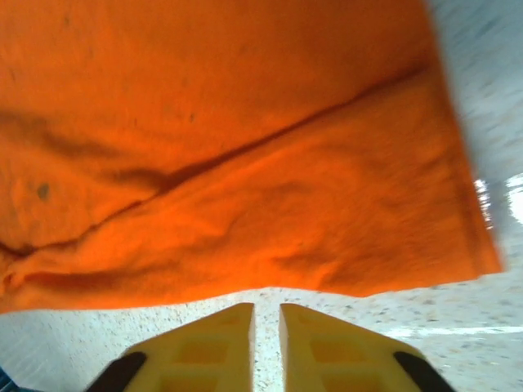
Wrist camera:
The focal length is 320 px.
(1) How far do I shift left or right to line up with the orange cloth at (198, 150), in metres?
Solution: 0.035 metres to the left.
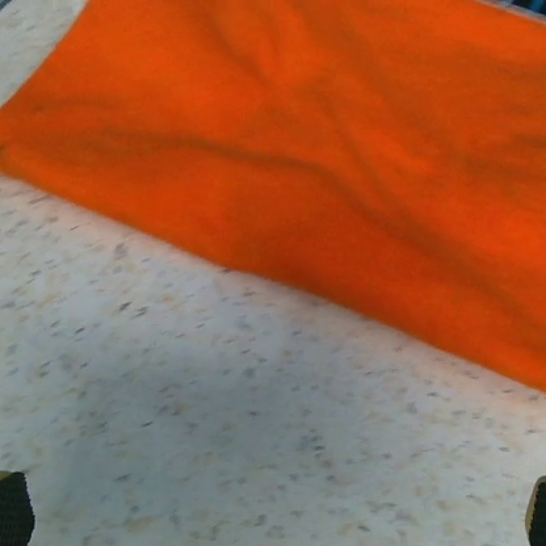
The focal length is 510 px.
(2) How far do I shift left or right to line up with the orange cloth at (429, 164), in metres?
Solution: 0.068 metres to the right.
